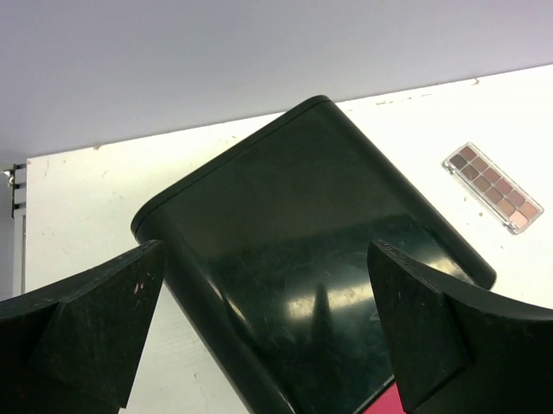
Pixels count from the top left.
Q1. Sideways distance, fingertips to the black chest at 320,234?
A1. right: 3.3 cm

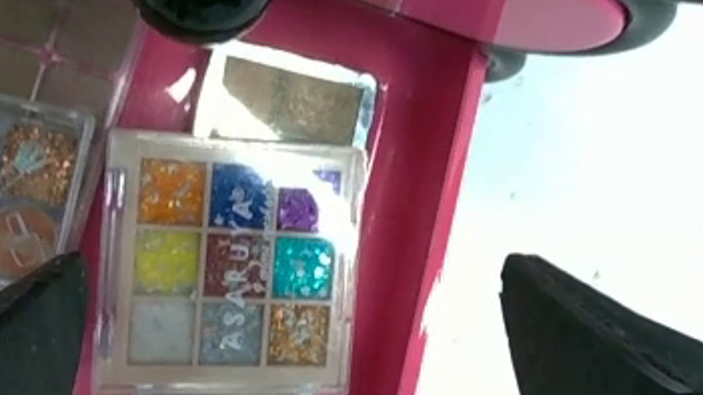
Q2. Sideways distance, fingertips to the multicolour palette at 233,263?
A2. left: 1.6 cm

